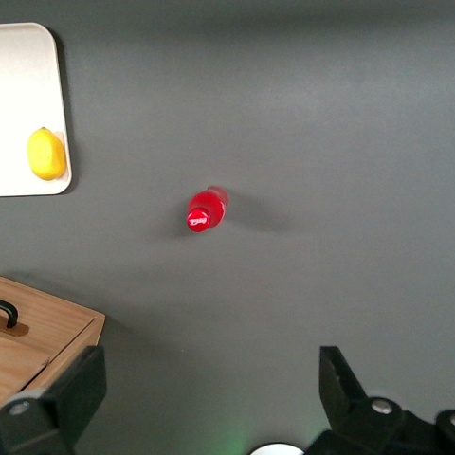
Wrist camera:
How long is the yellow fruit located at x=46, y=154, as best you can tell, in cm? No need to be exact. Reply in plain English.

It's 8 centimetres long.

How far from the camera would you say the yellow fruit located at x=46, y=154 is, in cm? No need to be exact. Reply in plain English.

57 centimetres from the camera.

